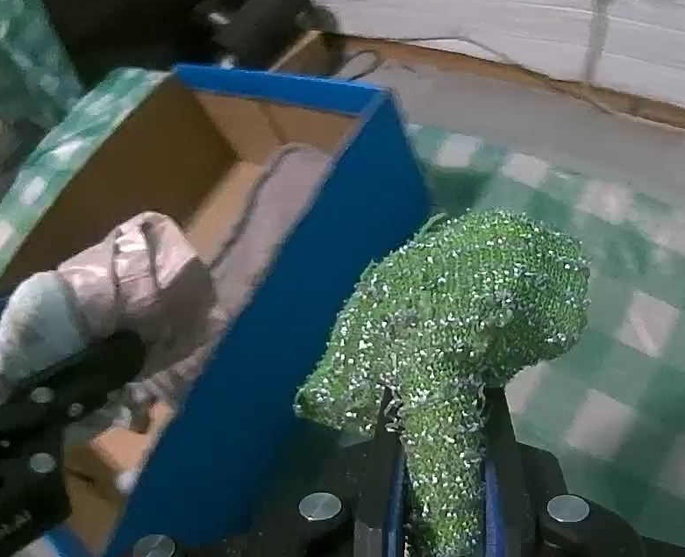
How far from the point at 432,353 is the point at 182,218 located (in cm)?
40.3

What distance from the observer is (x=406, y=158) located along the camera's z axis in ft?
1.085

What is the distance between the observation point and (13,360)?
161 millimetres

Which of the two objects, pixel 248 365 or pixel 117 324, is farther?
pixel 248 365

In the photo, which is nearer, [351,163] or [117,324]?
[117,324]

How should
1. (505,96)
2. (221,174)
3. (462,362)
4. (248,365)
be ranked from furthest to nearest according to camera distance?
(505,96) → (221,174) → (248,365) → (462,362)

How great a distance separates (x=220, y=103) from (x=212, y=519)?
312 millimetres

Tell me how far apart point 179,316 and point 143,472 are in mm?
79

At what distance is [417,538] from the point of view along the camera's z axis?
9.0 cm

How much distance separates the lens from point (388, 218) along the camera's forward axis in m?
0.334

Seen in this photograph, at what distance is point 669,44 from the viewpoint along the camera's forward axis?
0.667 meters

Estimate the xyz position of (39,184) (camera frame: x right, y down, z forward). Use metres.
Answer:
(-0.381, -0.111, 0.591)

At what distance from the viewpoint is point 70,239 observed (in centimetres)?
38.9

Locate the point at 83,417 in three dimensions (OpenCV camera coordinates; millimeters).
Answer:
(-89, 46, 164)

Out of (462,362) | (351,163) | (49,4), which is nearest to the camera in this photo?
(462,362)

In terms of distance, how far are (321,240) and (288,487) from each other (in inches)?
5.71

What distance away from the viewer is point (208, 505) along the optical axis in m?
0.265

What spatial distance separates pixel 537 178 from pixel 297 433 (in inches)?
9.01

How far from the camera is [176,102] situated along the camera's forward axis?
16.82 inches

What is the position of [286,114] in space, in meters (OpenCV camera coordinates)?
(-0.043, -0.116, 0.376)

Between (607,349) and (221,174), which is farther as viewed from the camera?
(221,174)

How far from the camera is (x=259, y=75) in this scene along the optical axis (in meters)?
0.355

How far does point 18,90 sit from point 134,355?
70.0 centimetres
